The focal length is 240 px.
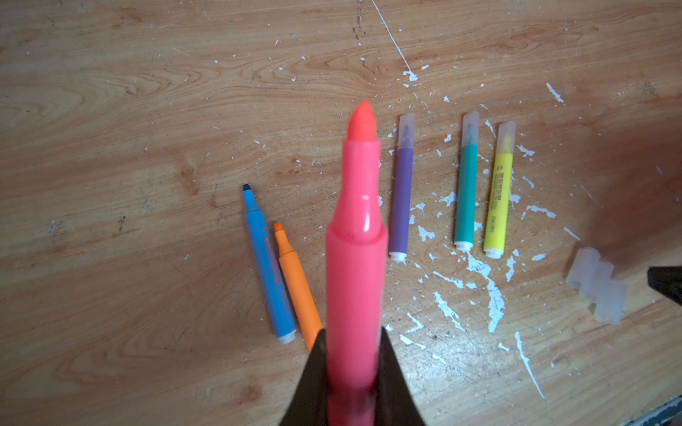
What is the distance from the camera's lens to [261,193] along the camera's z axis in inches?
8.44

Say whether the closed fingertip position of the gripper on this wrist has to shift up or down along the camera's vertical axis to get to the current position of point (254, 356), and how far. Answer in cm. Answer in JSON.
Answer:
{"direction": "down", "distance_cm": 5.8}

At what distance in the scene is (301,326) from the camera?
0.183 m

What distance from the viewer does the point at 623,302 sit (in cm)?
21.2

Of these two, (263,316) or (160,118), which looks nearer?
(263,316)

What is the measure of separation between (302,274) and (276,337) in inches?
1.95

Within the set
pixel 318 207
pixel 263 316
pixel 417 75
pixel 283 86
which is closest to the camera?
pixel 263 316

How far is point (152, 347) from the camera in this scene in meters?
0.177

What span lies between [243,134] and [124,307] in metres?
0.159

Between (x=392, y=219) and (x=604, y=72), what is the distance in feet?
1.116

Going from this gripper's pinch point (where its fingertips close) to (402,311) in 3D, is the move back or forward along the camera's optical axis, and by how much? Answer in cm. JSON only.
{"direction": "forward", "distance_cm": 10.9}

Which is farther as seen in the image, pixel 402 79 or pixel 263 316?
pixel 402 79

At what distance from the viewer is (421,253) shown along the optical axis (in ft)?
0.712

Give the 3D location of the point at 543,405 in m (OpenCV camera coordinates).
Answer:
(0.162, 0.155, 0.197)

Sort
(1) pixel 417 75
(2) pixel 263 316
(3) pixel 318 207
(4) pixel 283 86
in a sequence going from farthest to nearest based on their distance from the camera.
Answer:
(1) pixel 417 75 → (4) pixel 283 86 → (3) pixel 318 207 → (2) pixel 263 316

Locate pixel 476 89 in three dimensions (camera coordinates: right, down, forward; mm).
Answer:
(146, -122, 271)

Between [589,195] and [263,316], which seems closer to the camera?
[263,316]

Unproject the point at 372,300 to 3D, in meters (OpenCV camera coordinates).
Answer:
(0.006, 0.022, 0.060)

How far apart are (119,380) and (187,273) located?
0.076m

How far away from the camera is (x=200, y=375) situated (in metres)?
0.176

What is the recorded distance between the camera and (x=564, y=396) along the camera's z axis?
0.201 meters

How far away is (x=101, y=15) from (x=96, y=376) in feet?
1.007

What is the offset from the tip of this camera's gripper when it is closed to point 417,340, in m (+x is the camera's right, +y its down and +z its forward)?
(0.059, 0.055, 0.105)

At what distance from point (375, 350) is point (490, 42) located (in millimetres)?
357

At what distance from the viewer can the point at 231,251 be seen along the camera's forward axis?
20.0 centimetres

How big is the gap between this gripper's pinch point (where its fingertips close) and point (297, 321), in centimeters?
11.2

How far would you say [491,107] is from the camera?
0.267 metres
